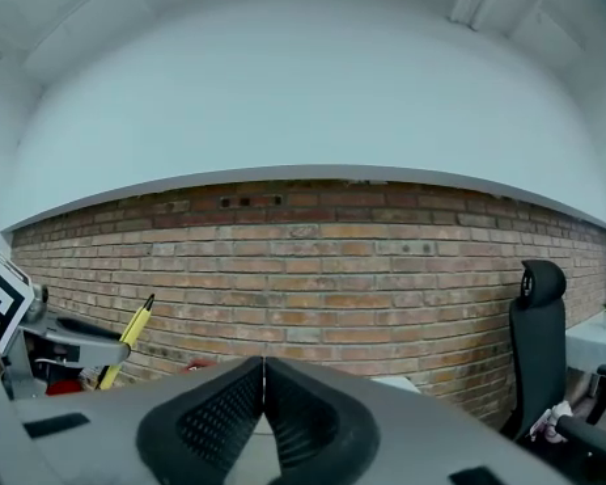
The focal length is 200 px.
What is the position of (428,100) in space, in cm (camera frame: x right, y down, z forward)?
(48.2, -52.2, 60.8)

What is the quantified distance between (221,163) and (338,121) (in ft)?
1.254

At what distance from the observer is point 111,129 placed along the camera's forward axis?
1.847ft

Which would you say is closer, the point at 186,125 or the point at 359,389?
the point at 359,389

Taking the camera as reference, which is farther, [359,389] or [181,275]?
[181,275]

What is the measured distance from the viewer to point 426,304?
628 millimetres

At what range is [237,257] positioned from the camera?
0.643m

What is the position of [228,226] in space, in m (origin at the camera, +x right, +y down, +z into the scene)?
(-0.260, -0.060, 0.660)

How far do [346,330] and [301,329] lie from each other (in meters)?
0.145

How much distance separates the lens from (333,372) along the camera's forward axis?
0.087 meters

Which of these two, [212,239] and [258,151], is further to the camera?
[212,239]

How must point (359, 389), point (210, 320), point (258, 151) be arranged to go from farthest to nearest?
point (210, 320)
point (258, 151)
point (359, 389)

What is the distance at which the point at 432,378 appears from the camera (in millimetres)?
583

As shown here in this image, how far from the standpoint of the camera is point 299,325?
24.04 inches

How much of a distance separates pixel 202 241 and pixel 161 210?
0.240 m

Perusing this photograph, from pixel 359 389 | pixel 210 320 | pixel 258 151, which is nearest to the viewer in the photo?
pixel 359 389

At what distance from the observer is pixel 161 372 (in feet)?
1.836

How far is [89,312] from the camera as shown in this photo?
22.89 inches

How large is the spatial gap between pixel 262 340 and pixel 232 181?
54.1 cm

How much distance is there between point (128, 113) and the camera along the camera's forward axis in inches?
22.56

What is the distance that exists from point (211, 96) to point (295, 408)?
2.796 ft

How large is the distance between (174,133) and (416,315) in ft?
3.429

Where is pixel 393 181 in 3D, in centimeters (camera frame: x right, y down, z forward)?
(33.2, -22.1, 69.7)
